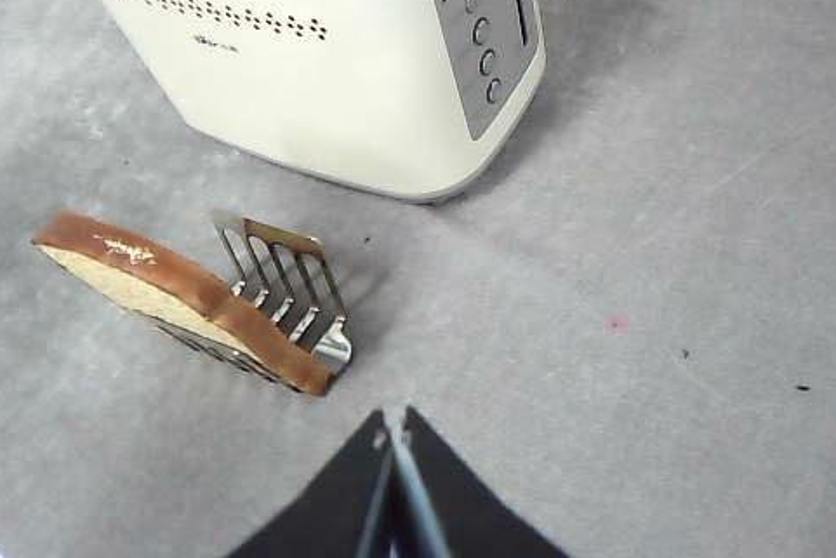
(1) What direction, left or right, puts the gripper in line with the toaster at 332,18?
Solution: left
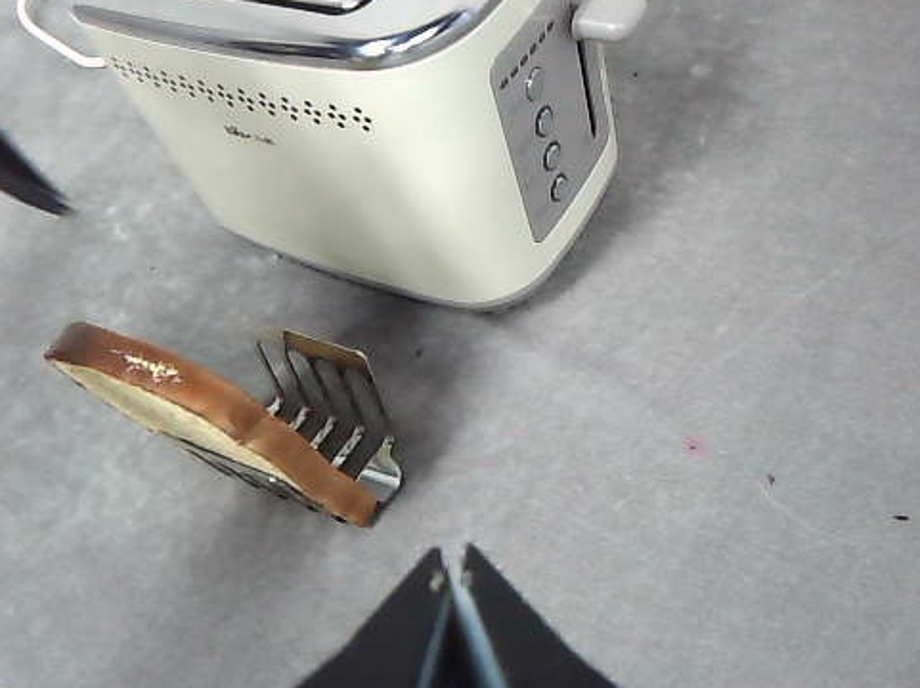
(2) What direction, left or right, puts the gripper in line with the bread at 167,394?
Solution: left
